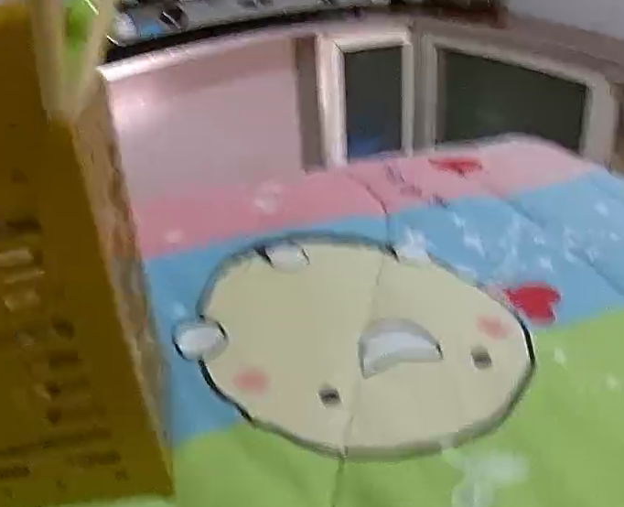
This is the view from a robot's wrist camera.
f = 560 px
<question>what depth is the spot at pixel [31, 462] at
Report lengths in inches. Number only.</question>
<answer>6.2</answer>
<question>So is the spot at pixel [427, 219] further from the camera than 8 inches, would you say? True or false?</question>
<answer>True.</answer>
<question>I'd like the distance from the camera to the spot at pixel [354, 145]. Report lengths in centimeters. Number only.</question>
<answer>146.7</answer>
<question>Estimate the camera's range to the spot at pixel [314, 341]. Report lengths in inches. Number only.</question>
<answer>9.2</answer>
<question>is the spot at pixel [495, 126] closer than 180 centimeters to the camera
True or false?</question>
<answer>True.</answer>
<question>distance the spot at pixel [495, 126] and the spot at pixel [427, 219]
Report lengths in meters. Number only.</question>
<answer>1.180</answer>
